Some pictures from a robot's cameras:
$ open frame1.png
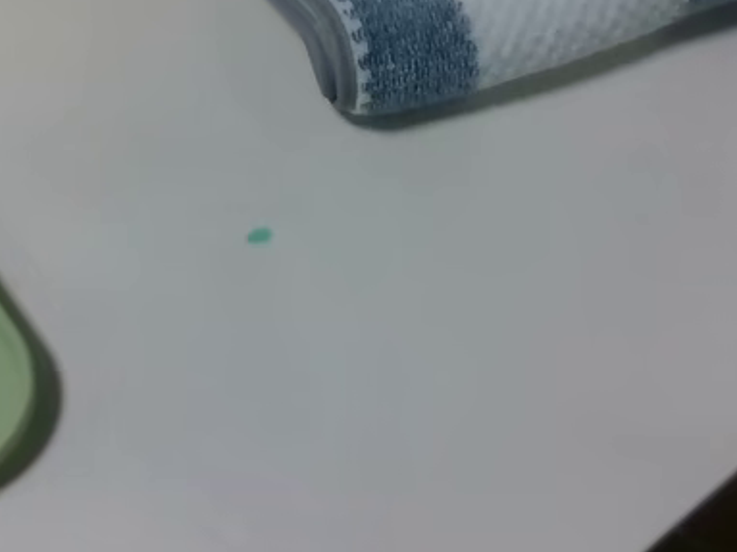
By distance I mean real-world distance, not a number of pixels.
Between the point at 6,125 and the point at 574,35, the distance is 0.22 m.
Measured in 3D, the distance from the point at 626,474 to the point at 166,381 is 0.15 m.
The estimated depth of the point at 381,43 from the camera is 0.42 m.
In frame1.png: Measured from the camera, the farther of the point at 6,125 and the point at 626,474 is the point at 6,125.
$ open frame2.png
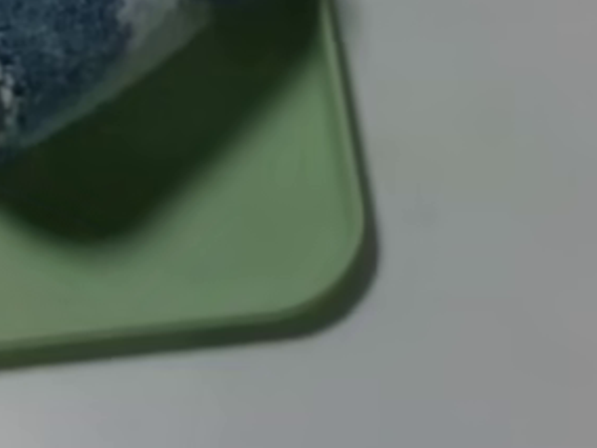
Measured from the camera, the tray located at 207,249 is 0.39 m away.
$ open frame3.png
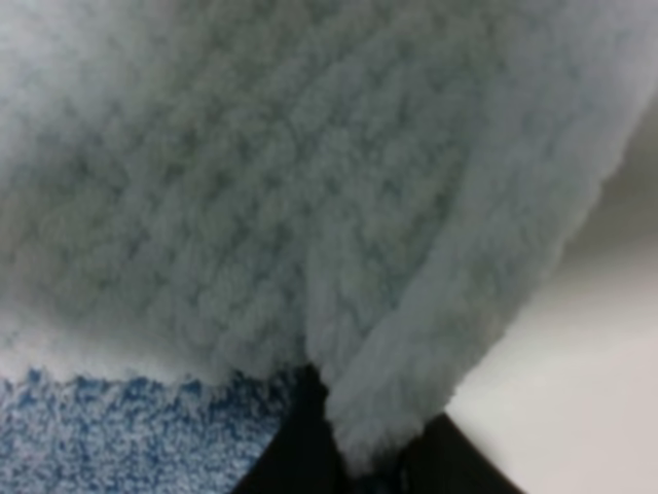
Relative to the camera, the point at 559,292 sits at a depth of 0.11 m.
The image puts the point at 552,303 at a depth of 0.11 m.
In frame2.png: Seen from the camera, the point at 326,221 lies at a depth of 0.40 m.
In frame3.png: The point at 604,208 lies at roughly 0.10 m from the camera.
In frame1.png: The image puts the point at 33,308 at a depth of 0.39 m.
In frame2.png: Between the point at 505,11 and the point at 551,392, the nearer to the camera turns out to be the point at 551,392.
